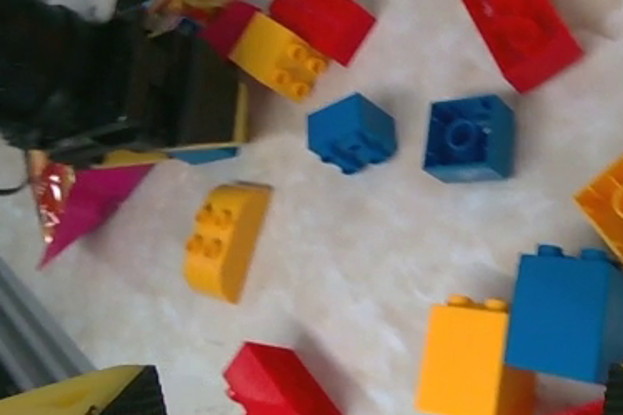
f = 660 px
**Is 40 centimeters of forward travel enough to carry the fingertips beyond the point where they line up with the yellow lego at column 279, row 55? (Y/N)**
Y.

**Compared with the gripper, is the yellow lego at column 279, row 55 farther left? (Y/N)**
Y.

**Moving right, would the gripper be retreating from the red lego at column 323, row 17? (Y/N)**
Y.

